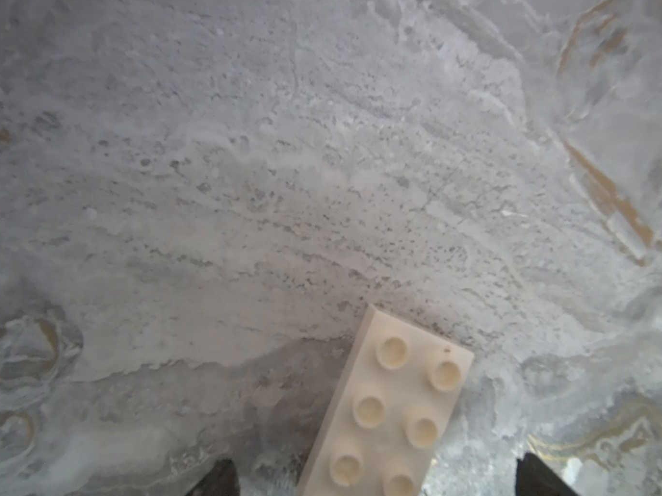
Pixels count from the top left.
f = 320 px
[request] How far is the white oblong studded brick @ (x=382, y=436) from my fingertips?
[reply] 11 mm
